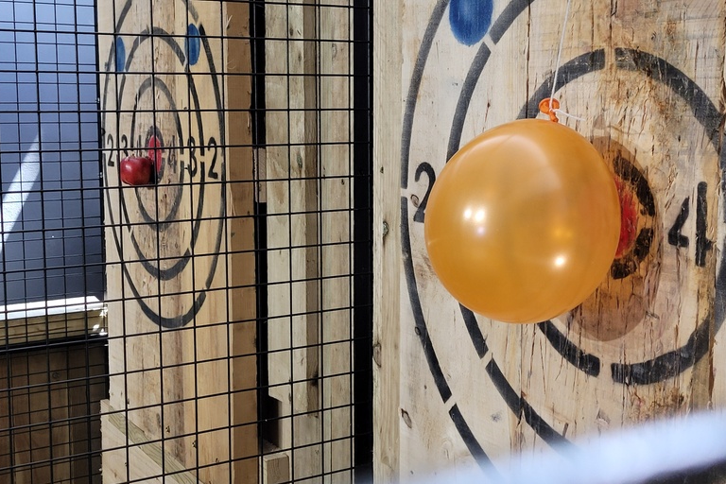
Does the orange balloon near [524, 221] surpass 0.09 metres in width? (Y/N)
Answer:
Y.
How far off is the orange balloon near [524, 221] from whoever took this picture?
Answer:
1.22 metres.
